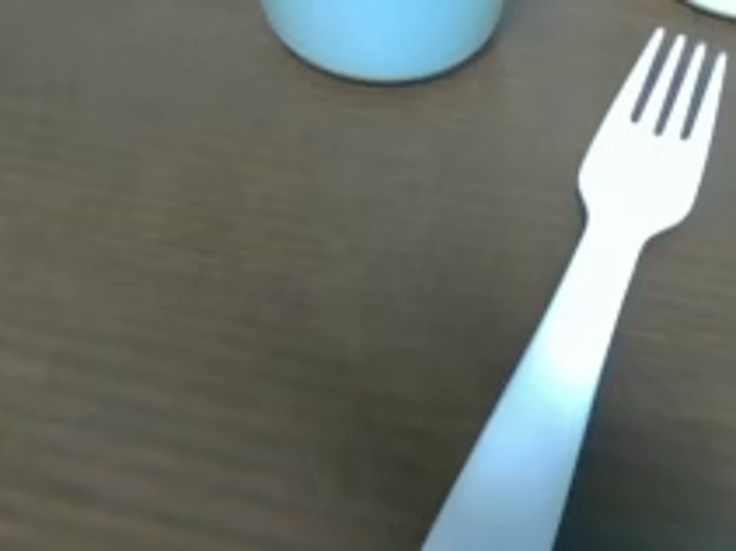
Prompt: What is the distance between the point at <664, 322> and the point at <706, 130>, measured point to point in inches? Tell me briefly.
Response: Looks like 2 in.

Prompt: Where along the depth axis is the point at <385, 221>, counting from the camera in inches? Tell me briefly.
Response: That's 10 in.

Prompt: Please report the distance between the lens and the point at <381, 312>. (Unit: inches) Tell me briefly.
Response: Approximately 9 in.

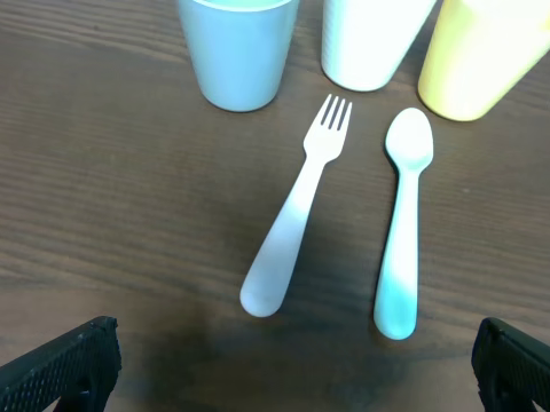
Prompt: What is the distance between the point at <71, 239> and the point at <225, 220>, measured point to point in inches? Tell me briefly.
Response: Looks like 3 in.

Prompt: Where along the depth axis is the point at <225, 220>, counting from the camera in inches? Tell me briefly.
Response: That's 9 in.

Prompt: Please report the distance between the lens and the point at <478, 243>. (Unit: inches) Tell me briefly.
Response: Approximately 9 in.

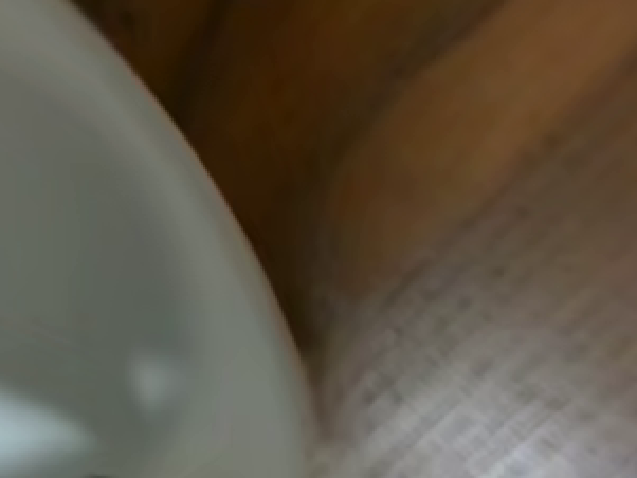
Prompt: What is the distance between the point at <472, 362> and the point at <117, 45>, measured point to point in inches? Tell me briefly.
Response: Looks like 3 in.

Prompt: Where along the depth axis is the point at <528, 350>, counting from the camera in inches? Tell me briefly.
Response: That's 4 in.

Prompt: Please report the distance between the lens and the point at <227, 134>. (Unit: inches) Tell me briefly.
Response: Approximately 4 in.

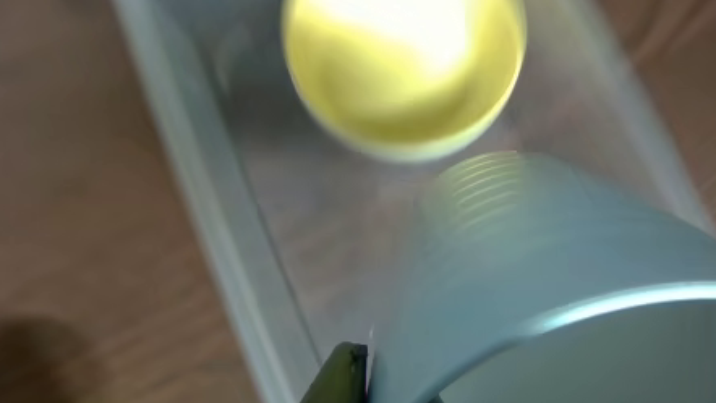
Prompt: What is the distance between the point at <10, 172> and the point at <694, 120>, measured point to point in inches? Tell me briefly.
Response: Looks like 17 in.

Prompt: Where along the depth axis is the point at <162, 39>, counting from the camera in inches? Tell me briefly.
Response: That's 13 in.

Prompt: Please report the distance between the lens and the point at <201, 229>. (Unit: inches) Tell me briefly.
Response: Approximately 12 in.

